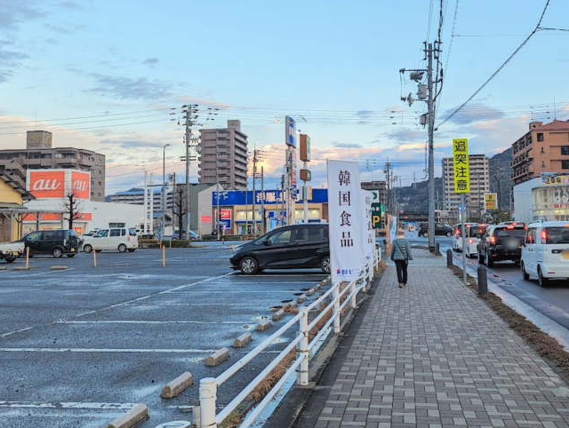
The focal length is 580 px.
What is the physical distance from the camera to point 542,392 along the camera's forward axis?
18.6ft

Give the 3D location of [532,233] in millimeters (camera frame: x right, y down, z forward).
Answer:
(7442, 597, 16763)

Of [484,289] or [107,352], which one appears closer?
[107,352]

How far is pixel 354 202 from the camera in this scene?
434 inches

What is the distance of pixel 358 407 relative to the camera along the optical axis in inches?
215

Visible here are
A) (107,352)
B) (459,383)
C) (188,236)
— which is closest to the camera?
(459,383)

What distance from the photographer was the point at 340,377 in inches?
258

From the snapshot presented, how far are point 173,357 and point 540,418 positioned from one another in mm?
4691

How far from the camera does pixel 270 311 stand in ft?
38.6

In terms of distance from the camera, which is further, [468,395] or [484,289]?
[484,289]

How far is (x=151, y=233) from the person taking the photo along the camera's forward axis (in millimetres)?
82003

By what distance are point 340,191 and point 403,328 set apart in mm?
2738

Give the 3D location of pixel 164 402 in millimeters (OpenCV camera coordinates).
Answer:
(-1143, 1819, 5866)

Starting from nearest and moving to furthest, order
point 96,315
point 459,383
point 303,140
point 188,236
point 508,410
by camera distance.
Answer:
point 508,410 < point 459,383 < point 96,315 < point 303,140 < point 188,236

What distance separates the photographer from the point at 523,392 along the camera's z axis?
5.72m

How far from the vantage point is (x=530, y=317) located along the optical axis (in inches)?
420

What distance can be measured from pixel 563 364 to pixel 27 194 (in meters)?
42.2

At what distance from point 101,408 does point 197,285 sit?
37.5ft

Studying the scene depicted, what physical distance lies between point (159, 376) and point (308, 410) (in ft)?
7.31

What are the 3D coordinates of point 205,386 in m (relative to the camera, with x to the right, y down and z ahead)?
(-0.41, 0.91, 3.17)

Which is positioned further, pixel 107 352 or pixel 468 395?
pixel 107 352

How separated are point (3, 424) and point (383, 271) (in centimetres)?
1813

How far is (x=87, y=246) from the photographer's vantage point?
1778 inches
